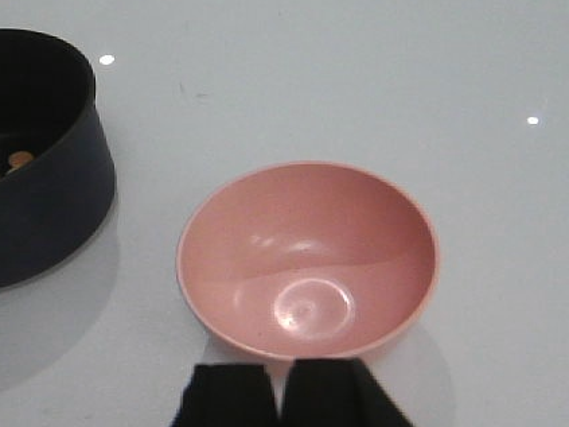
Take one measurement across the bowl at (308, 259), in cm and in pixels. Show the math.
True size ≈ 13.8 cm
Edge pixels: (176, 260), (437, 260)
Size in pixels = 437 - 176 = 261 px
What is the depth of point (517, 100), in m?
0.516
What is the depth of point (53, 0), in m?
0.681
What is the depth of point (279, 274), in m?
0.399
